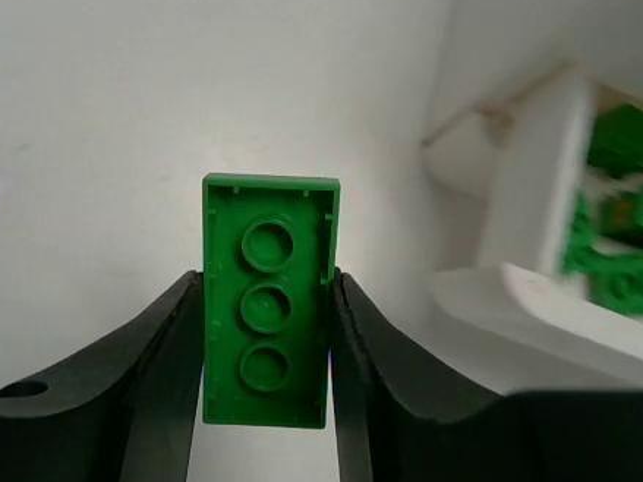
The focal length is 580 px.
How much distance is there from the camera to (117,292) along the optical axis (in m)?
0.32

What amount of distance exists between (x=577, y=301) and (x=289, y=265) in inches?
5.20

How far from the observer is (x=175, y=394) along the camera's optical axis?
0.10 m

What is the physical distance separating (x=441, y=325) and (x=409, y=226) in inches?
2.56

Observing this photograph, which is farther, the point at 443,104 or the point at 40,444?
the point at 443,104

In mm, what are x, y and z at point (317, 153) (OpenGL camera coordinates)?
(-3, 56, -362)

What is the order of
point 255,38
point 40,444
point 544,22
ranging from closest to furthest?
point 40,444 < point 544,22 < point 255,38

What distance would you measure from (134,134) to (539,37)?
22.8 centimetres

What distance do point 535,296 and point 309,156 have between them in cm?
18.2

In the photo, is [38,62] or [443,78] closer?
[38,62]

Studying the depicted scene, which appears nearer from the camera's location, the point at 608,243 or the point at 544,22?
the point at 544,22

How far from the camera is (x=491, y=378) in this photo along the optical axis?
36.5 cm

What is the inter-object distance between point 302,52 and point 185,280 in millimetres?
269

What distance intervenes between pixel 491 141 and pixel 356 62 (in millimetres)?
110

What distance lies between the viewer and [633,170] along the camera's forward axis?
0.30 metres

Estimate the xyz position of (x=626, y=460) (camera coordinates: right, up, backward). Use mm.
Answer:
(17, -12, -33)

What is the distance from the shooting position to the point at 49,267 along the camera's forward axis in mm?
317

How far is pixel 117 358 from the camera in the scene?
0.290ft

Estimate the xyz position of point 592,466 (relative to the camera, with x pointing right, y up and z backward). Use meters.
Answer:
(0.015, -0.012, -0.032)

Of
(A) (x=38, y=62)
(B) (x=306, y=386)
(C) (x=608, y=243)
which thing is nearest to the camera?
(B) (x=306, y=386)

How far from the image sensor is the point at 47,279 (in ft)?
1.04

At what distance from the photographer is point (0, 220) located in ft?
1.03

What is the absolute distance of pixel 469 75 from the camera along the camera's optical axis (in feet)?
1.11
